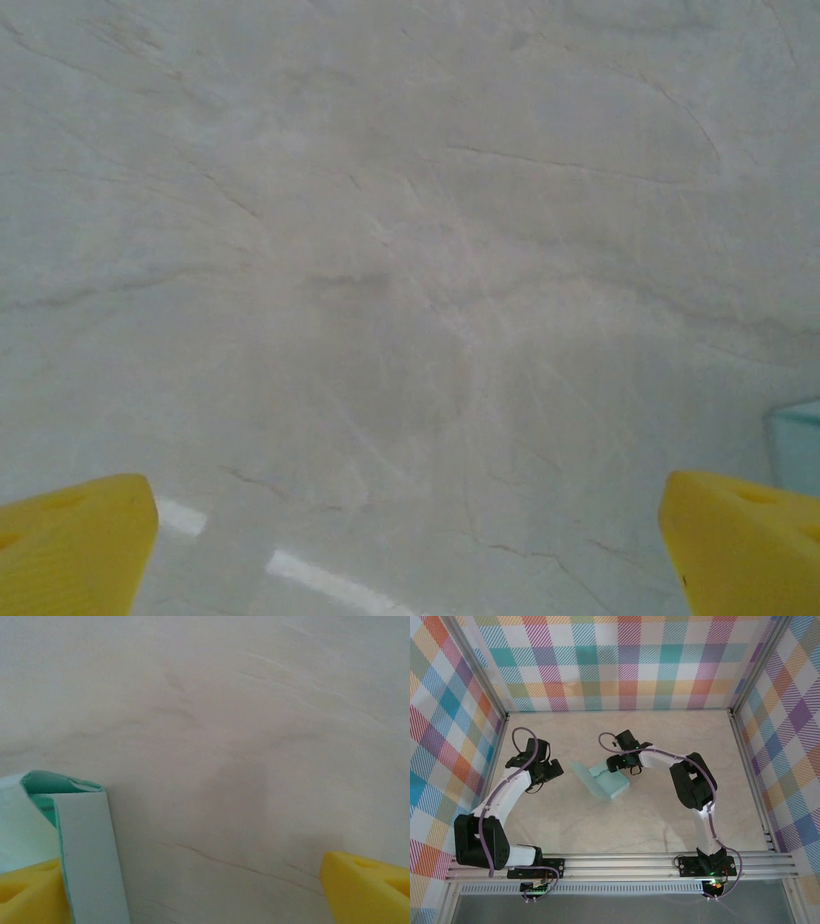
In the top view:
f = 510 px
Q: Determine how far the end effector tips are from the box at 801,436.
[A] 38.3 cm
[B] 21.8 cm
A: B
